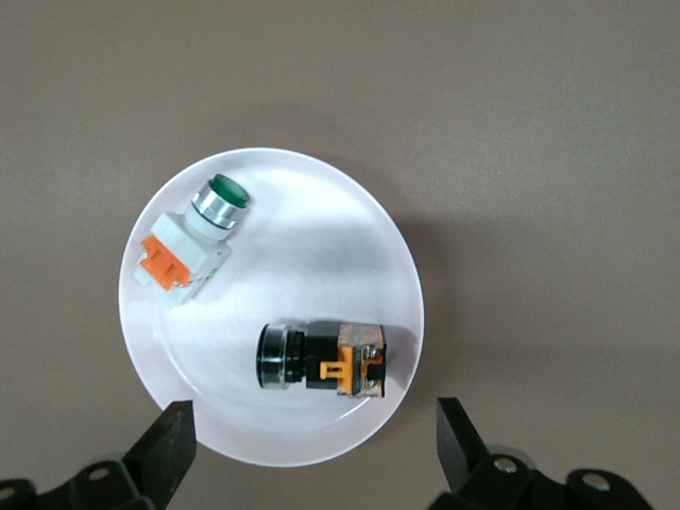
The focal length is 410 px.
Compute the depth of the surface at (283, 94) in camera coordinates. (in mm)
roughly 236 mm
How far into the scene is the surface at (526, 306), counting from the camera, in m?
roughly 0.220 m
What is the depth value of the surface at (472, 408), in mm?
roughly 233 mm
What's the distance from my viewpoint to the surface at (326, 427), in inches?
roughly 9.6 in
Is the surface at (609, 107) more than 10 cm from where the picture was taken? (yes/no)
yes
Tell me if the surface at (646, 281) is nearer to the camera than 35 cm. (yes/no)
yes
